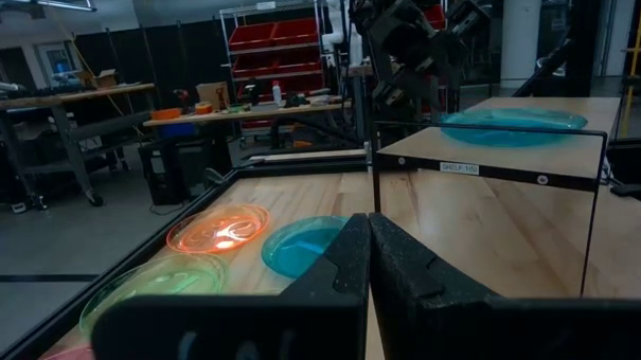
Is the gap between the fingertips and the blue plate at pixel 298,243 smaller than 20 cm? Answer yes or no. No
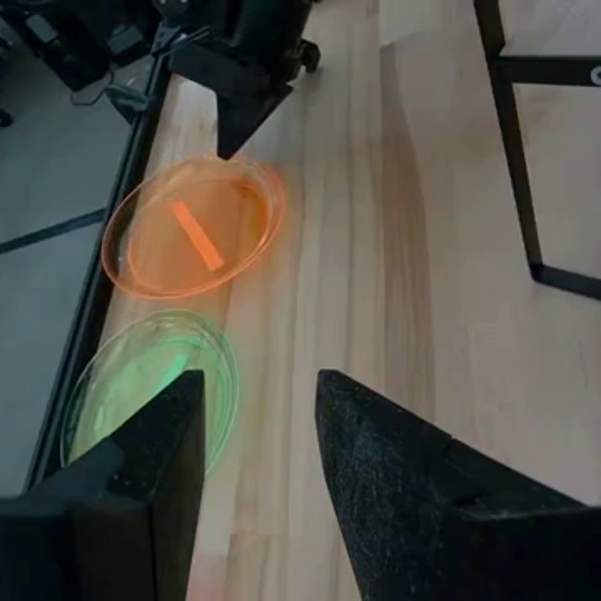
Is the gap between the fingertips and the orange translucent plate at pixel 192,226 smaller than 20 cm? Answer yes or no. No
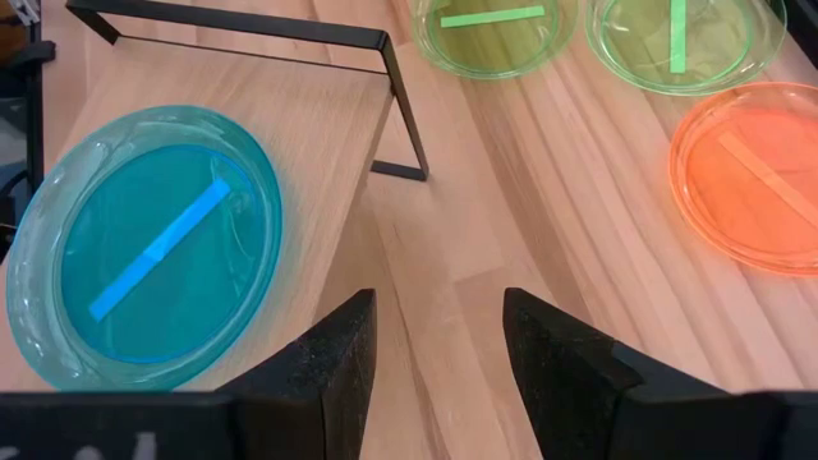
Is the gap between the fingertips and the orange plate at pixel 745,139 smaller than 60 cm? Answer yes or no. Yes
